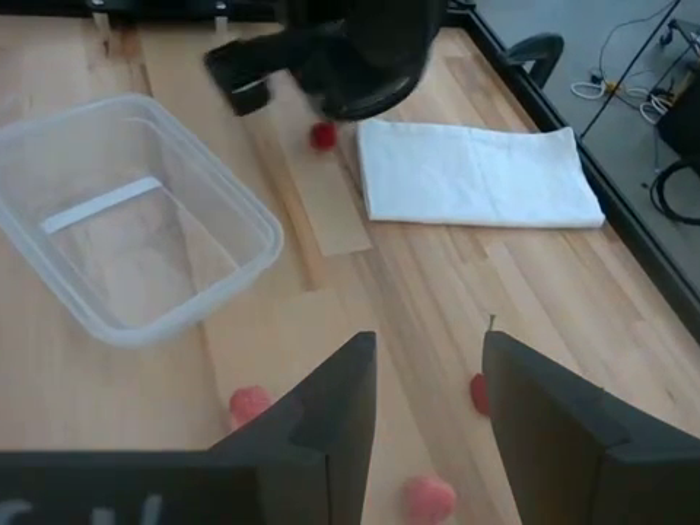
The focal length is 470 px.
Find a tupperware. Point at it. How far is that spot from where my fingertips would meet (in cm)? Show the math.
Where the fingertips would meet: at (436, 345), depth: about 10.9 cm
Tupperware: at (120, 219), depth: about 33.1 cm
Forward = object depth - fingertip depth = 33.1 - 10.9 = 22.2 cm
Right of the fingertips: about -20.1 cm
Down from the fingertips: about -5.1 cm
Total distance = sqrt(forward^2 + right^2 + down^2) = sqrt(22.2^2 + (-20.1)^2 + (-5.1)^2) = 30.4 cm
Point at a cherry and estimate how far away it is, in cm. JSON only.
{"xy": [324, 134], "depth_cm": 42.4}
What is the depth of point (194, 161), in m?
0.322
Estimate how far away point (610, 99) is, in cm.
229.5
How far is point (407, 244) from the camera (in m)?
0.386
